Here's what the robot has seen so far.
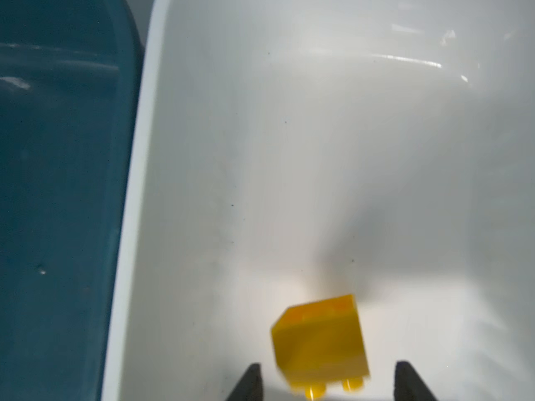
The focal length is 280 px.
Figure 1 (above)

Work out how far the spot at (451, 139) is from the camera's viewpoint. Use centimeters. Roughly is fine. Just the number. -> 14
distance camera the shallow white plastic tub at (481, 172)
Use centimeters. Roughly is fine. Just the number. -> 14
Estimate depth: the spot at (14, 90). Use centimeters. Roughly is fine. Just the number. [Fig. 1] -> 19
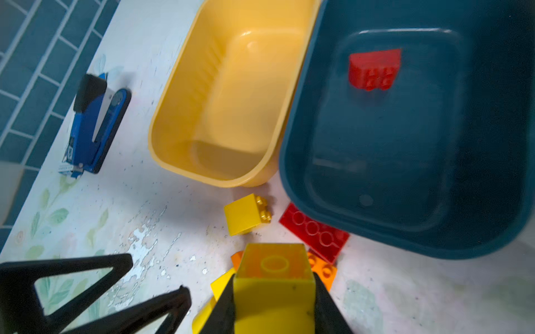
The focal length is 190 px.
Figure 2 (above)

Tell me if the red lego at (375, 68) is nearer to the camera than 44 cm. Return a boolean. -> True
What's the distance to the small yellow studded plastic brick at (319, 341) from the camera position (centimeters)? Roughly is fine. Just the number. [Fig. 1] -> 11
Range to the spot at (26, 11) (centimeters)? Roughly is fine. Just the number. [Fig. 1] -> 16
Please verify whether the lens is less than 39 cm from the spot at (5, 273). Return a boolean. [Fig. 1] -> True
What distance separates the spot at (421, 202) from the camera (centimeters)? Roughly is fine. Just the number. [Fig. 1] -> 14
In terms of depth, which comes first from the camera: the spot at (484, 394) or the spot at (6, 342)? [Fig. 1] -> spot at (484, 394)
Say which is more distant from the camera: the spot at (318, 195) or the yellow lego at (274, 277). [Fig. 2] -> spot at (318, 195)
